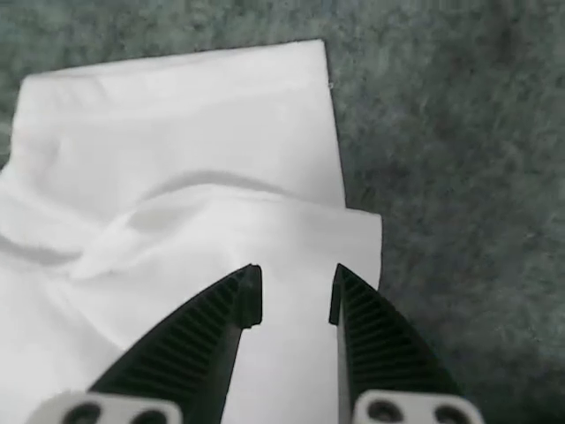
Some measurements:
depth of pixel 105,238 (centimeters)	16.1
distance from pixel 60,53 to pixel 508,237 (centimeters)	20.0
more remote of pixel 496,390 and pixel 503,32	pixel 496,390
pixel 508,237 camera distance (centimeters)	18.1
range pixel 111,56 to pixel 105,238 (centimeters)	7.0
